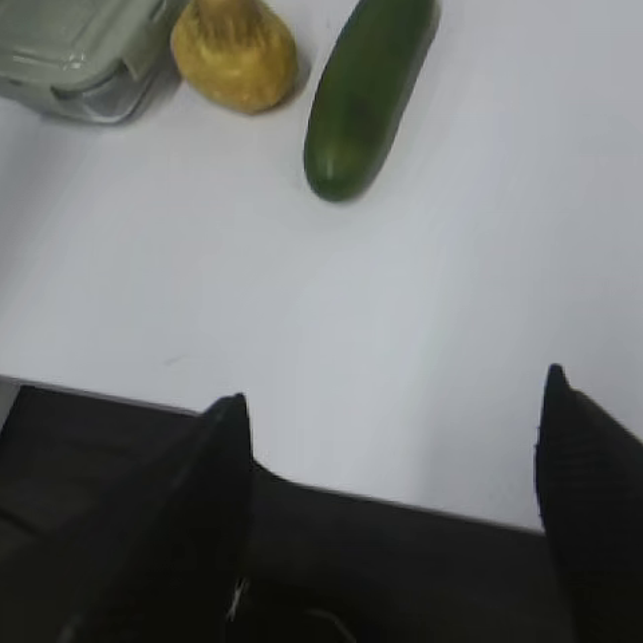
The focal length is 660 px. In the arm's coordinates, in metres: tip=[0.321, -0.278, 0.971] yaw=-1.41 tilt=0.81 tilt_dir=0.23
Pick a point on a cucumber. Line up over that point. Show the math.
Cucumber: at (377, 59)
Where the gripper would land: (419, 509)
Offset right in the image ~ -0.017 m
Offset up in the image ~ 0.248 m
Image right, in the arm's axes = (cos(yaw), sin(yaw)) = (cos(-1.41), sin(-1.41)) = (0.160, -0.987)
Image up, in the arm's axes = (-sin(yaw), cos(yaw)) = (0.987, 0.160)
Move = offset right * image right + offset up * image up = -0.017 * (0.160, -0.987) + 0.248 * (0.987, 0.160) = (0.242, 0.056) m
Goal = tip + move = (0.321, -0.278) + (0.242, 0.056) = (0.563, -0.222) m
Distance to move = sqrt(0.242**2 + 0.056**2) = 0.248 m
Lined up before moving (within 0.02 m)? 0.248 >= 0.02, so no
